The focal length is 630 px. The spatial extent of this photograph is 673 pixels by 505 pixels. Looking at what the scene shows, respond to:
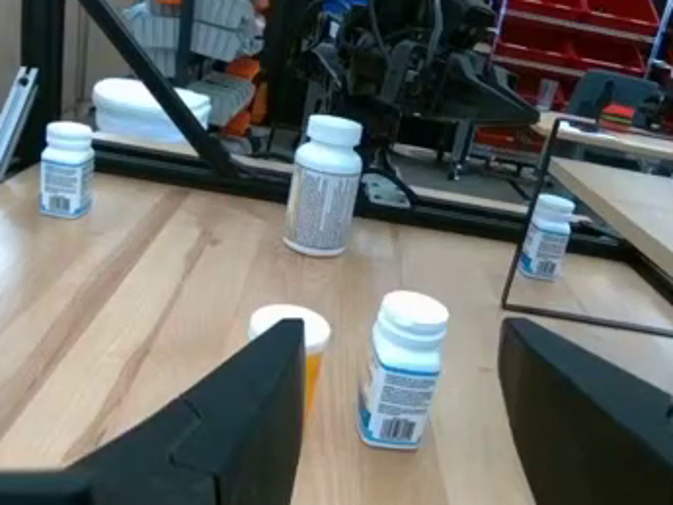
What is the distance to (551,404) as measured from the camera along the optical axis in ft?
0.28

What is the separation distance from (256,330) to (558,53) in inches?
151.89

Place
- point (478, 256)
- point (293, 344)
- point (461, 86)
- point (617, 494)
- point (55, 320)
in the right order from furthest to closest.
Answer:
1. point (478, 256)
2. point (461, 86)
3. point (55, 320)
4. point (293, 344)
5. point (617, 494)

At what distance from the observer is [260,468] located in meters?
0.07

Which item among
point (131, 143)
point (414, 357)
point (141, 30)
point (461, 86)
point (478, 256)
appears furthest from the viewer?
point (141, 30)

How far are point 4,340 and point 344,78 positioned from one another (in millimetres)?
438

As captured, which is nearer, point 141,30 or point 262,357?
point 262,357

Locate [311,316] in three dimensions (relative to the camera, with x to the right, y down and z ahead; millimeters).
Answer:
(-14, 36, 359)

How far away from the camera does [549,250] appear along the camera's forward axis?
0.65 meters

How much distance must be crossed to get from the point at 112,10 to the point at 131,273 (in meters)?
0.32

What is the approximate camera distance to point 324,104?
0.71 meters

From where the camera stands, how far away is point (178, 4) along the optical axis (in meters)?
2.47

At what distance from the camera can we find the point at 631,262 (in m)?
0.77

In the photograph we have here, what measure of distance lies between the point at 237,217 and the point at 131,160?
0.16 metres

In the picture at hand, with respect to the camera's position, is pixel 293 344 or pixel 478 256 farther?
pixel 478 256

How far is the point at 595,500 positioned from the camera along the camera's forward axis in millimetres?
74

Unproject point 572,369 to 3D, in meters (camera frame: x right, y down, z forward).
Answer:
(0.031, 0.015, 0.082)

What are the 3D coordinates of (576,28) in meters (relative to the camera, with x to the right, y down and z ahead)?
(1.437, -1.346, 3.711)

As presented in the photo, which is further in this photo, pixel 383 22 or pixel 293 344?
pixel 383 22

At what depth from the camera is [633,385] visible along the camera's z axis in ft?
0.25

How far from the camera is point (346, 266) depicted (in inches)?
23.94

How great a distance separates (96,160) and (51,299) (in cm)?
31.6

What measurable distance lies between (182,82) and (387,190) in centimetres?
206.0
